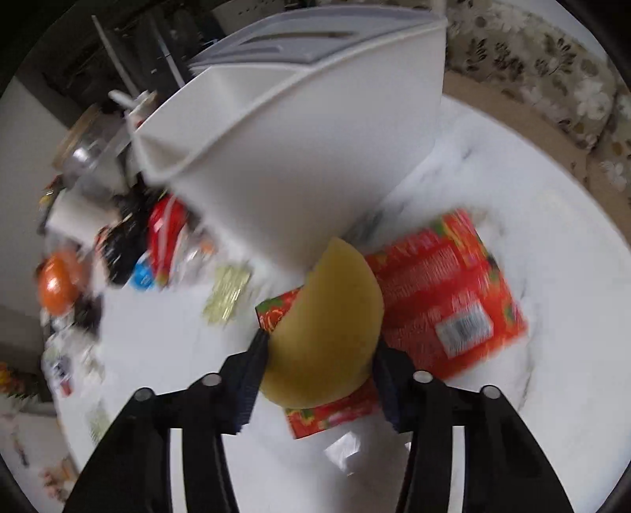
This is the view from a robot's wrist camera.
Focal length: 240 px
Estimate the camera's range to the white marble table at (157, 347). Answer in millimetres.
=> 164 mm
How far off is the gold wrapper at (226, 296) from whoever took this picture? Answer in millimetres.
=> 160 mm
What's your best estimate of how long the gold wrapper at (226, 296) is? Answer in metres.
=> 0.044 m
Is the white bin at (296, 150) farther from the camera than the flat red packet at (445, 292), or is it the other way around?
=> the flat red packet
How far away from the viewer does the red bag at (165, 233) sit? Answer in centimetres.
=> 15.4 cm
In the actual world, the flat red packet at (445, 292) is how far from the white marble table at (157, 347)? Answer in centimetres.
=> 21.6 cm
